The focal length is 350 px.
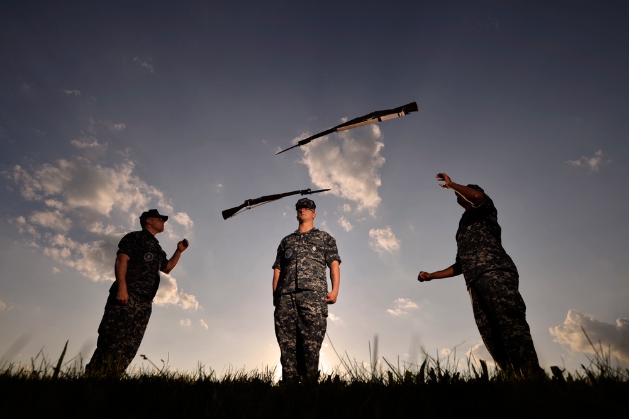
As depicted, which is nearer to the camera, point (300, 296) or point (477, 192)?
point (477, 192)

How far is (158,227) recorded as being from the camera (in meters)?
6.31

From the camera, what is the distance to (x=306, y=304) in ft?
16.9

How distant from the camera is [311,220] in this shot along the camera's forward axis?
6129 mm

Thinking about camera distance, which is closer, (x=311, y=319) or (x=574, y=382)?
(x=574, y=382)

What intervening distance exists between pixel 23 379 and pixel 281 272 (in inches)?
142

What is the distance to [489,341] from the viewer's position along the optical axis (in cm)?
399

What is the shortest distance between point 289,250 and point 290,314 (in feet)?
3.57

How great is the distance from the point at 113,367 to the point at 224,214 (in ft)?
17.5

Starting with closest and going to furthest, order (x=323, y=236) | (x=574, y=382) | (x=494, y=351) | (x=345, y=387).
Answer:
1. (x=574, y=382)
2. (x=345, y=387)
3. (x=494, y=351)
4. (x=323, y=236)

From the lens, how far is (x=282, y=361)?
16.3 feet

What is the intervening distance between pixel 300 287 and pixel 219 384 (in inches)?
94.0

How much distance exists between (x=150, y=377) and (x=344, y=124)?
531 centimetres

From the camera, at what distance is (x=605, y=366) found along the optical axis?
241cm

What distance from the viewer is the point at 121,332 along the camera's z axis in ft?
16.3

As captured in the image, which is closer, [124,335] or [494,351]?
[494,351]

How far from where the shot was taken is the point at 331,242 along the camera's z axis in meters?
5.92

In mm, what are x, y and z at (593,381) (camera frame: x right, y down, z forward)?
(1679, 1035, 2123)

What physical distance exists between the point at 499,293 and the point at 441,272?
1.15m

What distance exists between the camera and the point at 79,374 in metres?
2.88

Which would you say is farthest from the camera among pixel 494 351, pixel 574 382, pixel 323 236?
pixel 323 236

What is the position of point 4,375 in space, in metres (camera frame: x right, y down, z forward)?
(-2.52, 1.35, 2.87)

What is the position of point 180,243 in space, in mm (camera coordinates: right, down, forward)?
(-2419, 620, 6383)
